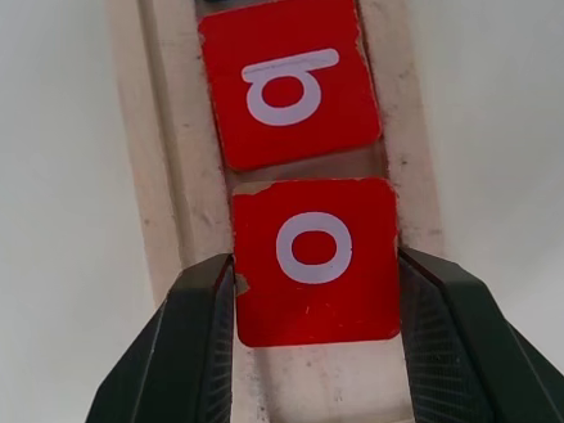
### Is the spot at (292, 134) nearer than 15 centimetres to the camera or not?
yes

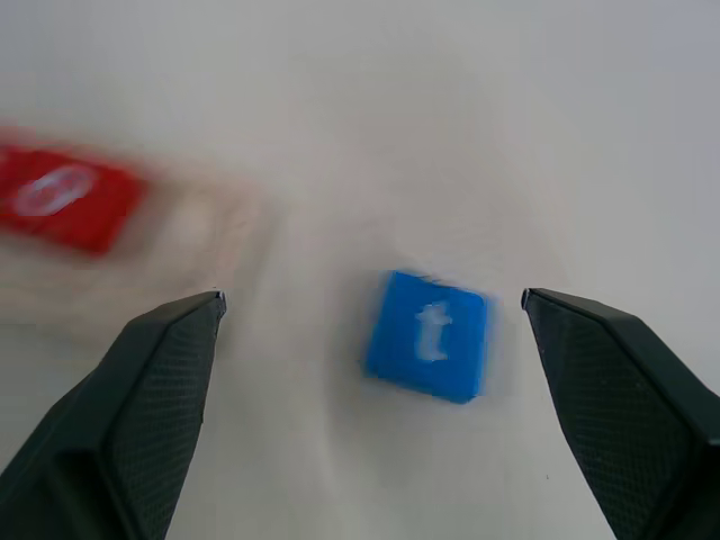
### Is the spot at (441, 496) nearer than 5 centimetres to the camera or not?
no

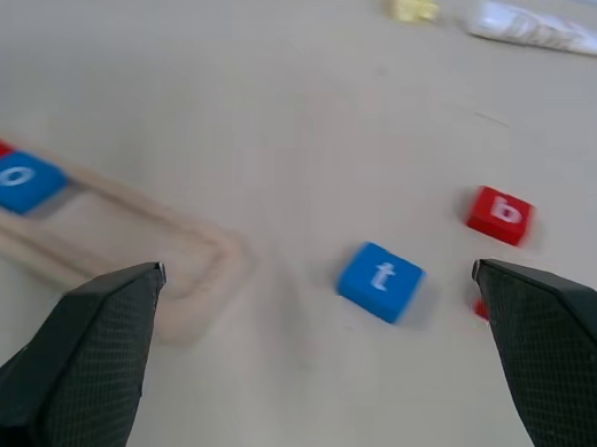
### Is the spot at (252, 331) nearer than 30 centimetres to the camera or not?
yes

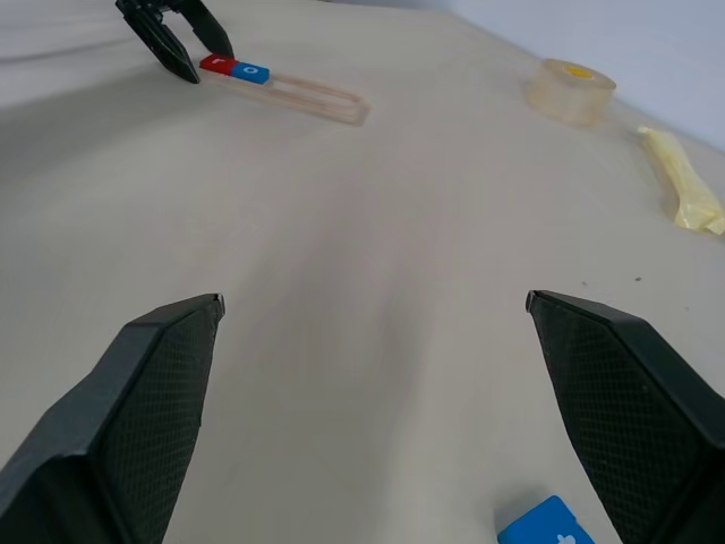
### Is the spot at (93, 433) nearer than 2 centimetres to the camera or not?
no

